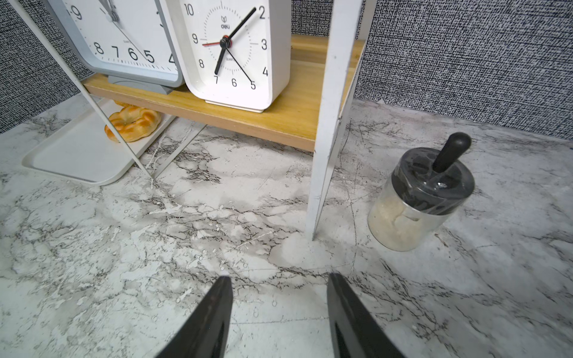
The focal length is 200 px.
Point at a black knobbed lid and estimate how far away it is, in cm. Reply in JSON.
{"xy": [418, 201], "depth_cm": 18.9}
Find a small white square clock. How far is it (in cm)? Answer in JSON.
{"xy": [232, 52], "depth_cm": 15.8}
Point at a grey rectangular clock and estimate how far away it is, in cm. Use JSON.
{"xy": [123, 40], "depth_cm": 19.5}
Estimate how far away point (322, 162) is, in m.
0.156
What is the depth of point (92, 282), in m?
0.252
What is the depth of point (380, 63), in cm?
44.7
